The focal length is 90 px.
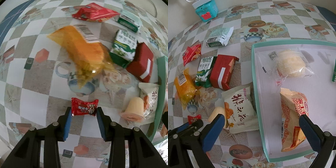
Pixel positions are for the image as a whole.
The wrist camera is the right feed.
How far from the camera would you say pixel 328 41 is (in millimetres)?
179

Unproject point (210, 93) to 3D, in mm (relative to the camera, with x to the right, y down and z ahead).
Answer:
(-97, 21, 195)

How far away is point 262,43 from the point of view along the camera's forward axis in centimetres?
17.2

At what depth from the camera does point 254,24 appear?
0.756 ft

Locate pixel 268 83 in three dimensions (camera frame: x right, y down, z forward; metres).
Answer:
(0.031, -0.001, 0.175)

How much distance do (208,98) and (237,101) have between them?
85 millimetres

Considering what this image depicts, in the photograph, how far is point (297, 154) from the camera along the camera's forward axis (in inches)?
4.37

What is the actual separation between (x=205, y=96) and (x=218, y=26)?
248 mm

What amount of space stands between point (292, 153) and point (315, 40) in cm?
26.0

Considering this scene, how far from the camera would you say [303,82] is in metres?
0.163

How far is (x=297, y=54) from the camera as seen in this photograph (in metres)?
0.144

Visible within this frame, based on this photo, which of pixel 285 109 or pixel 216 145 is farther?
pixel 216 145

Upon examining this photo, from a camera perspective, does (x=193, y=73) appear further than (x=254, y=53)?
Yes

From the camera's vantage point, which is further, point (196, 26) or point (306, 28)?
point (196, 26)

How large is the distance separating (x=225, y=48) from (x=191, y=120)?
20.6 cm

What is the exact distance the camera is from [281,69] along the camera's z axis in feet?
0.453

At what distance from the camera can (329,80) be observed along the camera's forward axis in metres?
0.152
